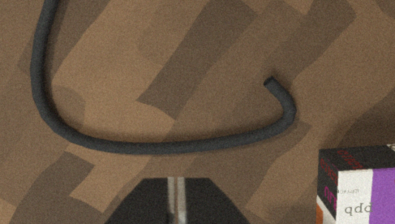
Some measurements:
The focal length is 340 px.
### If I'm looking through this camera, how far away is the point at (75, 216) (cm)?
Its depth is about 20.3 centimeters.

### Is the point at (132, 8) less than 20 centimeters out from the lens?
Yes.

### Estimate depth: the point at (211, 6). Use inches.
6.6 inches or so.

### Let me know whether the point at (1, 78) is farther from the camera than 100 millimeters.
Yes.

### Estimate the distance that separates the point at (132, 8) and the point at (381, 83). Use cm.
Around 13.6 centimeters, point to point.

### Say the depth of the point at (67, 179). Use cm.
Looks like 19.4 centimeters.

